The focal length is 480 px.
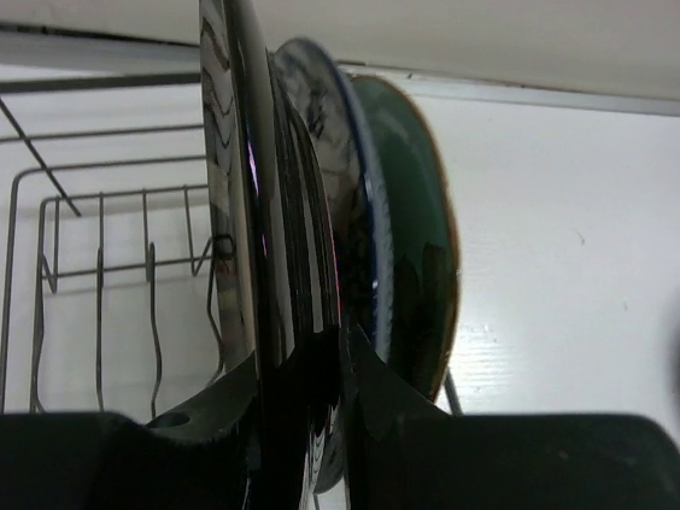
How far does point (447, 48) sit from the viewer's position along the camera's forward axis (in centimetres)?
48.2

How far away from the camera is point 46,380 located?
308 mm

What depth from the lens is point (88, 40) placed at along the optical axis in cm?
44.2

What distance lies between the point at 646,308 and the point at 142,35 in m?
0.516

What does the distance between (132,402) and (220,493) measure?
11.55 inches

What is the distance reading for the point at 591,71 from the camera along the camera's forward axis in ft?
1.688

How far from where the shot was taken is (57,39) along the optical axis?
17.16 inches

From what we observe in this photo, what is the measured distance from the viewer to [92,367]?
0.316 m

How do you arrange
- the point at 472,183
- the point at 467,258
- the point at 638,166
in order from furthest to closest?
the point at 638,166, the point at 472,183, the point at 467,258

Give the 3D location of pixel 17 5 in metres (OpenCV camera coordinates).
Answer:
(-0.284, -0.219, 0.418)

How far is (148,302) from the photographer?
1.121ft

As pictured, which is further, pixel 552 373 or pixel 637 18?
pixel 637 18

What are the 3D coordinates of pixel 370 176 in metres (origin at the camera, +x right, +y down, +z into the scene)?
(0.010, -0.025, 0.153)

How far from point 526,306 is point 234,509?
0.365m

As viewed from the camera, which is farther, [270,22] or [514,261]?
[270,22]

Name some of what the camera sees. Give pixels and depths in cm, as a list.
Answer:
- blue-floral plate [330,144]: 16.8 cm
- rack [68,206]: 36.5 cm
- pale green plate [420,241]: 18.2 cm

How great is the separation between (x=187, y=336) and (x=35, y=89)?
0.588ft

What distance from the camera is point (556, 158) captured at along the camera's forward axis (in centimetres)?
46.3
